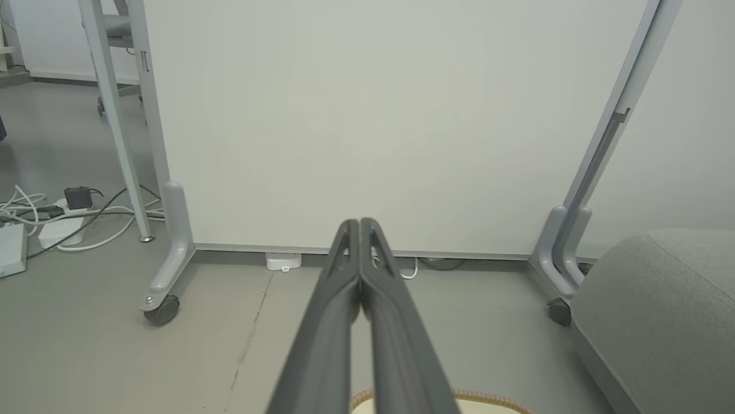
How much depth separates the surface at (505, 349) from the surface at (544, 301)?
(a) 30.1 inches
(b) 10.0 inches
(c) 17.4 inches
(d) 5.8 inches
d
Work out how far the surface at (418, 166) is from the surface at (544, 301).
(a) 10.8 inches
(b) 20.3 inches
b
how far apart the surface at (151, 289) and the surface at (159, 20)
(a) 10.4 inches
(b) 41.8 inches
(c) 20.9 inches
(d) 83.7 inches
c
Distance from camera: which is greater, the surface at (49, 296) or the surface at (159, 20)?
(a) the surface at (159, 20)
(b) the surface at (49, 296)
b
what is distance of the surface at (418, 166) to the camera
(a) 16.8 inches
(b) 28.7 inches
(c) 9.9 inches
b
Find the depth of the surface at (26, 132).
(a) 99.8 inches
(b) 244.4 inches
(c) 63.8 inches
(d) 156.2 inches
c
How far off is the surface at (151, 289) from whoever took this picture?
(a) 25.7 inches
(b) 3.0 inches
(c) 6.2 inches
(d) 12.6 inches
a
